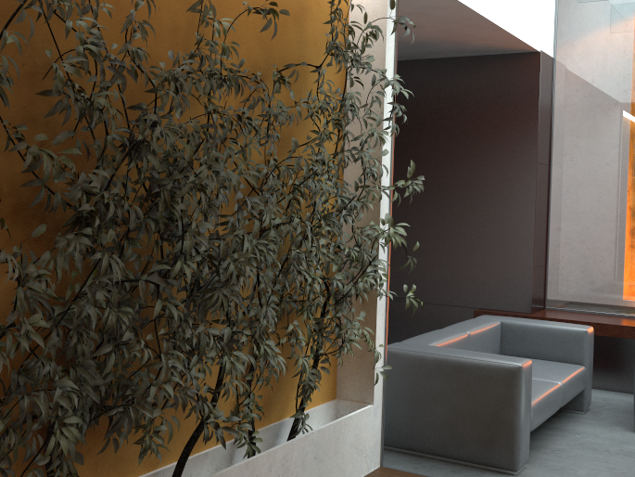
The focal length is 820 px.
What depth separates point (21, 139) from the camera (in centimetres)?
269

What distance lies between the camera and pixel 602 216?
769 centimetres

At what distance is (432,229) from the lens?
803cm

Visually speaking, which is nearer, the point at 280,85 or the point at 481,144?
the point at 280,85

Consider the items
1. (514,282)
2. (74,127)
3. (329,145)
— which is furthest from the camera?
(514,282)

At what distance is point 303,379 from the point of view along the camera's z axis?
4197 millimetres

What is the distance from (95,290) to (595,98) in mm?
6237

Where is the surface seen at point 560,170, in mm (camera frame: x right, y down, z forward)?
(2323, -653, 7865)

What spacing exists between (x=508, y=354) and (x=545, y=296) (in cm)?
149

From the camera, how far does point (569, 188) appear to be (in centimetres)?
783

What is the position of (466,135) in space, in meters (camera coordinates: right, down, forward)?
(1.42, -0.98, 7.83)

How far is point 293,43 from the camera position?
4333mm

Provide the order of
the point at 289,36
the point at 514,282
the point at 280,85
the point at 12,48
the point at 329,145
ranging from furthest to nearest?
the point at 514,282
the point at 329,145
the point at 289,36
the point at 280,85
the point at 12,48

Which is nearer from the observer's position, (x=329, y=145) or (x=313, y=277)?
(x=313, y=277)

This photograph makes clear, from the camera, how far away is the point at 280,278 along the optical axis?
3.77m

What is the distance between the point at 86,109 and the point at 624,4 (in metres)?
6.27

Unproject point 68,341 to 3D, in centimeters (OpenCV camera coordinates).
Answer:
(-87, 36, 286)

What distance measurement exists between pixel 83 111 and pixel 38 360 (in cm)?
81

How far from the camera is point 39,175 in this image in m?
2.93

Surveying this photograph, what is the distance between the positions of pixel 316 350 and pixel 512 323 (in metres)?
2.64

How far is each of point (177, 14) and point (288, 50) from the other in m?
0.90

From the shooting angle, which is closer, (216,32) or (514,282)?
(216,32)

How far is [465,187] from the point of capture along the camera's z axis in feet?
25.7
